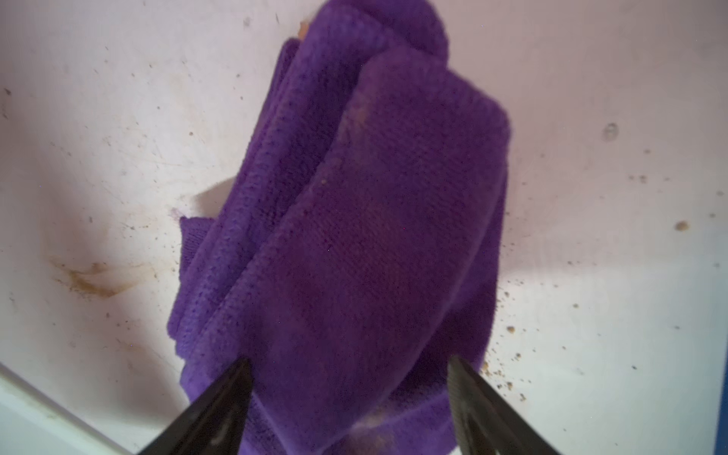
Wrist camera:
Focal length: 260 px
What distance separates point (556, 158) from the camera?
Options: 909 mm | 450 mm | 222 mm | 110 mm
110 mm

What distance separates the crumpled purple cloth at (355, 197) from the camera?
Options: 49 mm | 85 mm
85 mm

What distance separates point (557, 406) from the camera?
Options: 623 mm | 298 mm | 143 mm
143 mm

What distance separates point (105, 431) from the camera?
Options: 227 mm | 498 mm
227 mm

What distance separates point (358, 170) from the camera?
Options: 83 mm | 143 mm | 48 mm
83 mm

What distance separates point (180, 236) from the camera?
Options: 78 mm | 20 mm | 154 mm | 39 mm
154 mm

